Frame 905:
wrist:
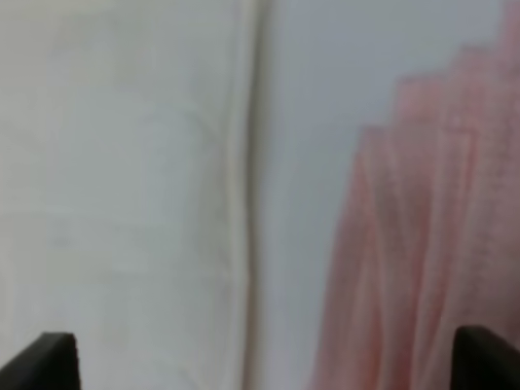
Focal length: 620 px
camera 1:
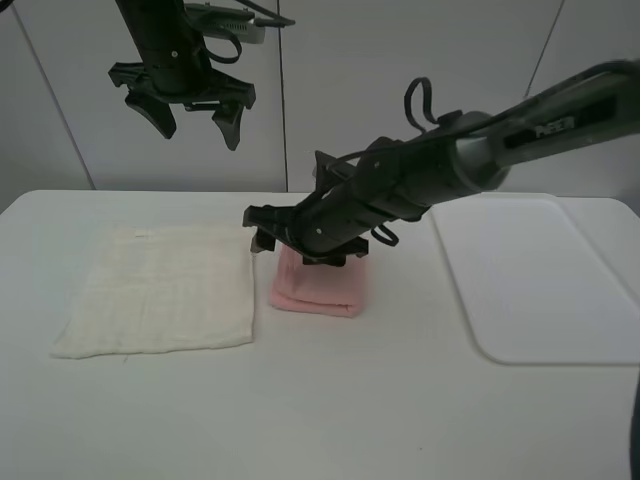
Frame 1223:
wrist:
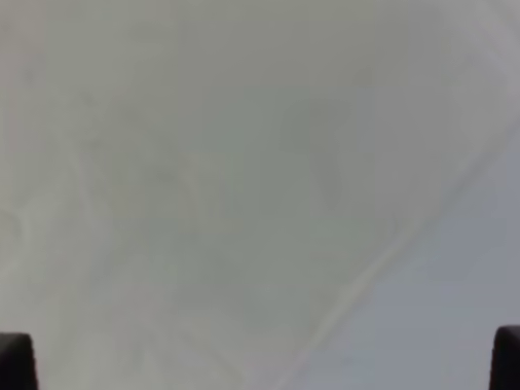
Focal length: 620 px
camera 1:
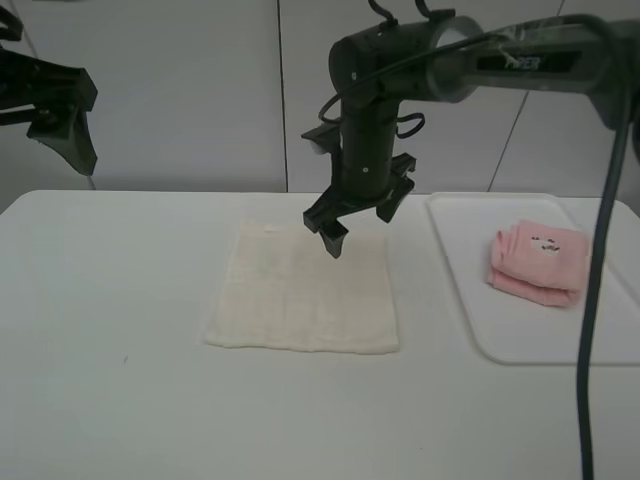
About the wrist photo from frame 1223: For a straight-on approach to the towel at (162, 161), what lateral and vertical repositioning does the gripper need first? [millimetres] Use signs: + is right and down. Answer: (-28, -5)
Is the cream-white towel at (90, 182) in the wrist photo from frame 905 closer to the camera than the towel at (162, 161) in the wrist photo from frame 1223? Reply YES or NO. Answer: NO.
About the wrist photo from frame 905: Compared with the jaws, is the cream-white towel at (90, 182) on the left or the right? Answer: left
